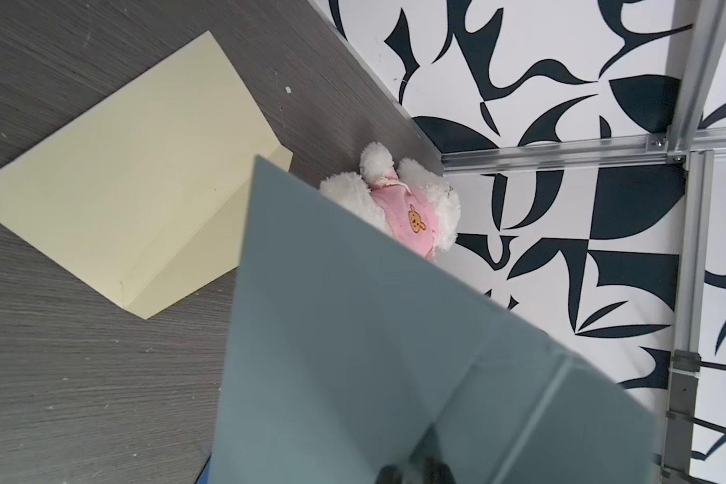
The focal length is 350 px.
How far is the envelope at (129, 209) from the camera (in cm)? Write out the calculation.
Actual size: about 21.7 cm
Endpoints: (53, 260), (264, 120)
Apparent size = sqrt((264 - 53)^2 + (260 - 120)^2) = 253 px
Distance = focal length * actual size / apparent size = 350 * 21.7 / 253 = 30.0 cm
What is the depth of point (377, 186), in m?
0.487
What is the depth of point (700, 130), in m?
0.560
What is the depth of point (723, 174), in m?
0.569
